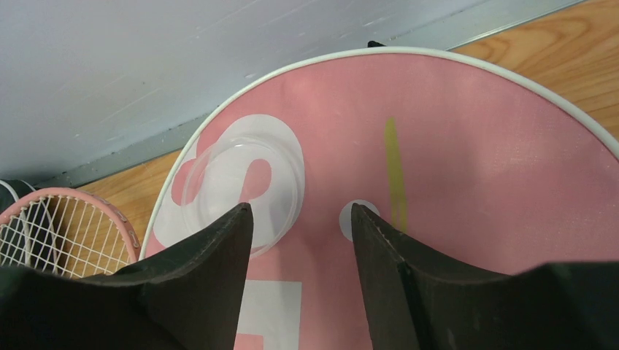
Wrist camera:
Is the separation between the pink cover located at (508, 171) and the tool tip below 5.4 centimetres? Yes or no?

No

